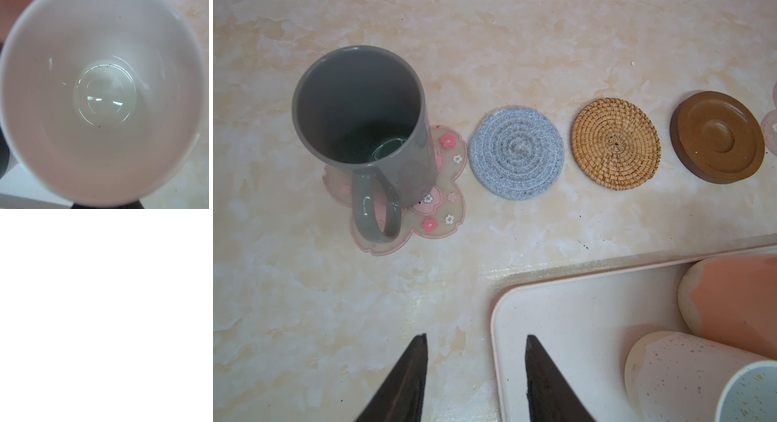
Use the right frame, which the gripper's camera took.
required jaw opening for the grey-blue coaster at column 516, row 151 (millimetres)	105
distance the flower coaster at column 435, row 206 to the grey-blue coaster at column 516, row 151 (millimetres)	108
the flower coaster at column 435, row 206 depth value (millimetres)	257
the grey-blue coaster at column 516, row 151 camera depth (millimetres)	271
